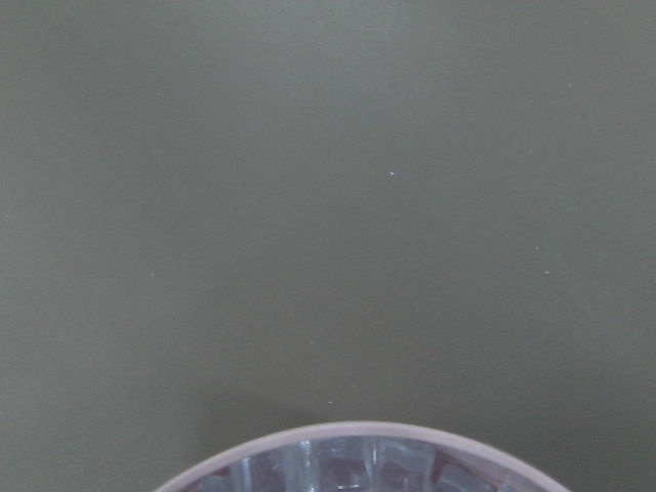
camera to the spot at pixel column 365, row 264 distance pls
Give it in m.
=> ~0.238 meters.
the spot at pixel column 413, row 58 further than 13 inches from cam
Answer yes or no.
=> No.
